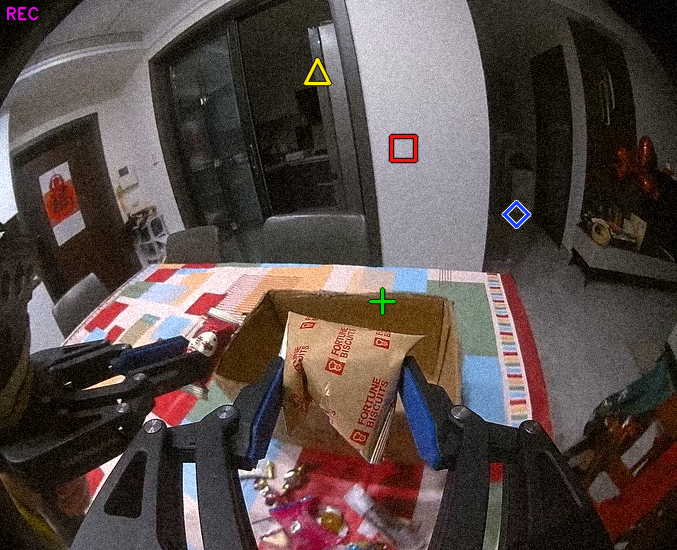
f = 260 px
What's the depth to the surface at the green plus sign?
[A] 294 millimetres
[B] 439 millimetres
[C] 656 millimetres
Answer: A
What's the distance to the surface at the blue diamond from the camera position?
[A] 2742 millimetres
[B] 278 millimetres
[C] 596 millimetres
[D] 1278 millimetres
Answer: A
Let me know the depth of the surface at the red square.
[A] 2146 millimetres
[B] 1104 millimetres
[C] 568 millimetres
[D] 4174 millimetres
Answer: B
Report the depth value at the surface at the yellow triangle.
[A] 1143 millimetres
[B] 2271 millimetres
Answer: A
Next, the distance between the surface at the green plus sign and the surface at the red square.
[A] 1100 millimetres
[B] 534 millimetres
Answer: A
